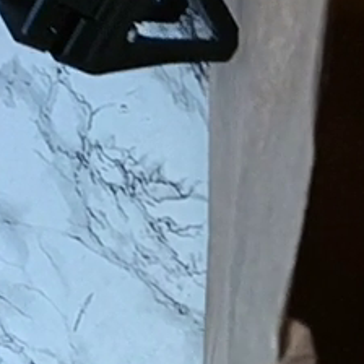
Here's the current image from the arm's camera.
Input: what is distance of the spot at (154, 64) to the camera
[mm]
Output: 228mm
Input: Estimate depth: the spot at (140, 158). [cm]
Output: 40.6cm
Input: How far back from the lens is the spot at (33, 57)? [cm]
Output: 43.2cm
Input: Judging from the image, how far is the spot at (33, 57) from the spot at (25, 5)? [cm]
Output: 24.8cm
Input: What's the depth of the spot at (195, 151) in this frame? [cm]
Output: 40.7cm
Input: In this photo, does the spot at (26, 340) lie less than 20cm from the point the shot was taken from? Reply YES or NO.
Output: NO
